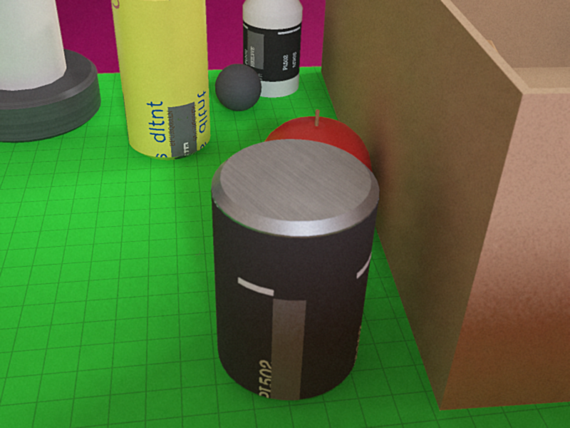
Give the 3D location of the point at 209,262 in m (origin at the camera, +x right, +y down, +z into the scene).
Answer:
(-0.046, 0.030, 0.413)

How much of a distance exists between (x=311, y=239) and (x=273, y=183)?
0.035 m

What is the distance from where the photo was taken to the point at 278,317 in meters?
0.292

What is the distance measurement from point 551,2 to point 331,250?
474 mm

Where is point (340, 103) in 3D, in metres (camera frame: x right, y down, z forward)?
(0.046, -0.092, 0.554)

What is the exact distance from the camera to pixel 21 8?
0.486 m

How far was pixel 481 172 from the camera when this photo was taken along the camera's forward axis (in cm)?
26.6

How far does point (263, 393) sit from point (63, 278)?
150mm

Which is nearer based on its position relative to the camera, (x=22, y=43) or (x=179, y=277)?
(x=179, y=277)

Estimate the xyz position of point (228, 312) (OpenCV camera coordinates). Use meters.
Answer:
(-0.026, 0.046, 0.309)

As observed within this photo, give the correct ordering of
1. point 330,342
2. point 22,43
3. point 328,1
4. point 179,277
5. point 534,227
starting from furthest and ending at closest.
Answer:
point 328,1 → point 22,43 → point 179,277 → point 330,342 → point 534,227

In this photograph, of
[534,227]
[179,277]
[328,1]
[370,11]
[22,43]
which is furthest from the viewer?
[328,1]

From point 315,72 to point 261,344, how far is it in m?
0.397

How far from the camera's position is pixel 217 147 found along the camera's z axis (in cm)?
52.6

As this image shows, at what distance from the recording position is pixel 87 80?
0.538m

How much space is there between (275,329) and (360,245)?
0.054 meters

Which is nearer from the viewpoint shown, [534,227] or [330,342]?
[534,227]

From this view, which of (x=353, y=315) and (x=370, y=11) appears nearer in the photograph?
(x=353, y=315)

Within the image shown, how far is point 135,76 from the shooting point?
46.6cm

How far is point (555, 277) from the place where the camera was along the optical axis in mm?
282

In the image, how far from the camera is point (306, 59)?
9.366 ft

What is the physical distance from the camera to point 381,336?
367mm

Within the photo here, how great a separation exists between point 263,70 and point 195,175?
0.143 m
